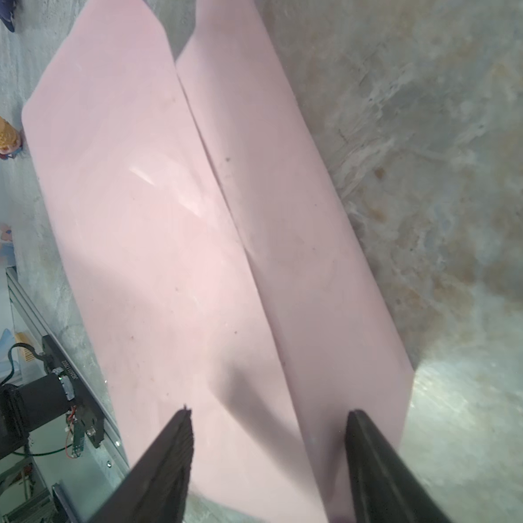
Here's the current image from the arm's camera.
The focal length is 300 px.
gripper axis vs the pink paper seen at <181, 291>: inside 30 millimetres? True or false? False
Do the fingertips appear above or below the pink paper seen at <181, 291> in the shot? Below
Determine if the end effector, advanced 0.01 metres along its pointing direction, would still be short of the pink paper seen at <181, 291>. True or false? True
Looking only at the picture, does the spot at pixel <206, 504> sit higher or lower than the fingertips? Lower
